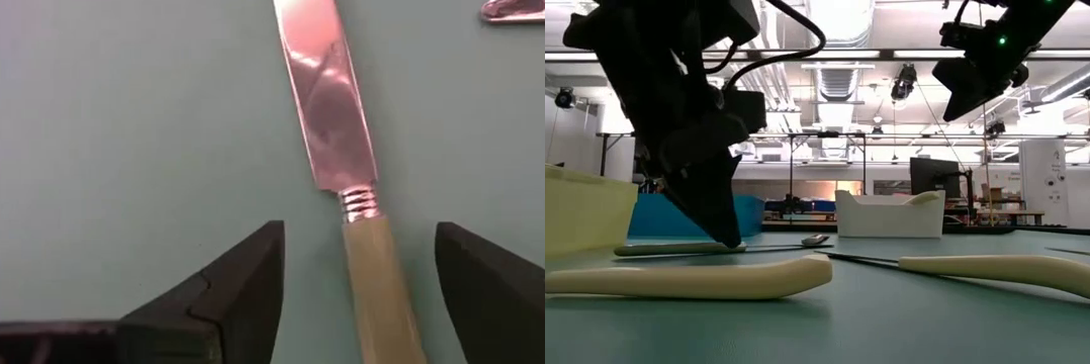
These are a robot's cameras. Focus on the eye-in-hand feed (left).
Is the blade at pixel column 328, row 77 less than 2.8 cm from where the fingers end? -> no
